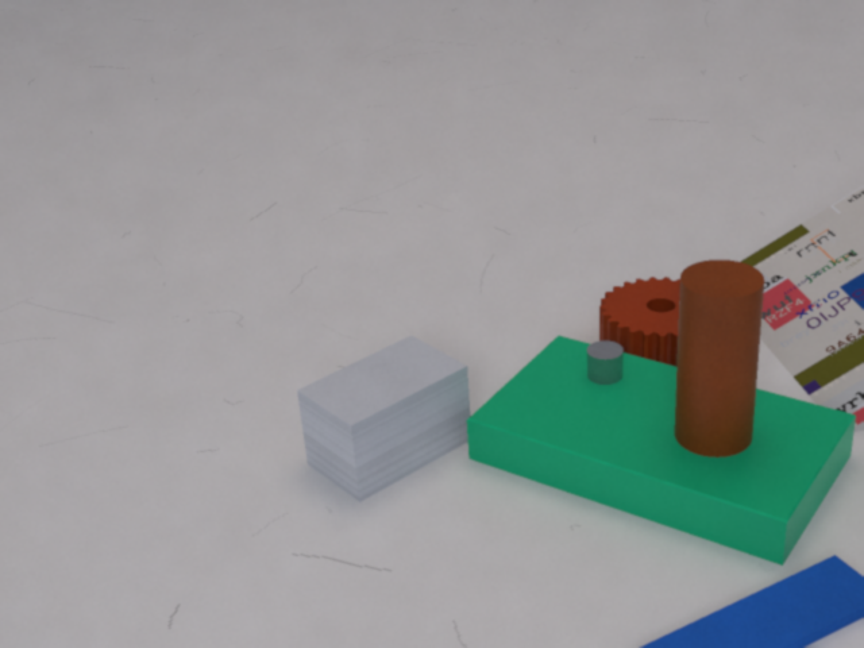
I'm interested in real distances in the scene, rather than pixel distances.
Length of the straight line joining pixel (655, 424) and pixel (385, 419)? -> Approx. 7.0 centimeters.
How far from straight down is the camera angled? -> Approx. 60 deg.
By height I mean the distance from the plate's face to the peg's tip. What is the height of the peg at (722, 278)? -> Approx. 4.5 centimeters.
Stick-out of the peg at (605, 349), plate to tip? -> Approx. 0.8 centimeters.
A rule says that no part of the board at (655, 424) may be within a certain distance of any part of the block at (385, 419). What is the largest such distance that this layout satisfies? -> Approx. 0.4 centimeters.
